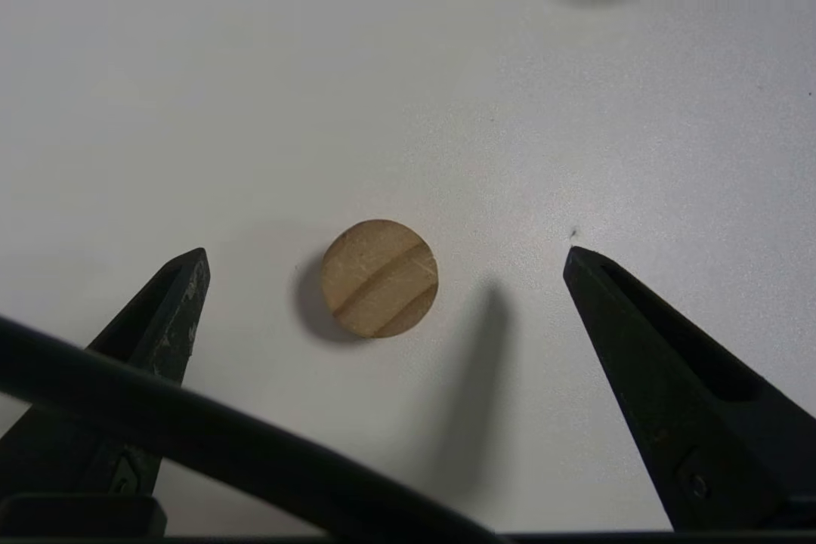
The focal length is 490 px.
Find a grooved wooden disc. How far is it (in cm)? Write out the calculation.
Pixel: (380, 278)
Endpoints: (323, 300), (433, 256)
Span in pixels = √((433 - 323)² + (300 - 256)²) = 118 px
True span ≈ 3.2 cm
Distance from the camera = focal length × true span / span in pixels = 490 × 3.2 / 118 = 13.3 cm
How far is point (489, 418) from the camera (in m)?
0.147
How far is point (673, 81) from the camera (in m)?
0.158
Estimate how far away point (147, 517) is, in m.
0.057
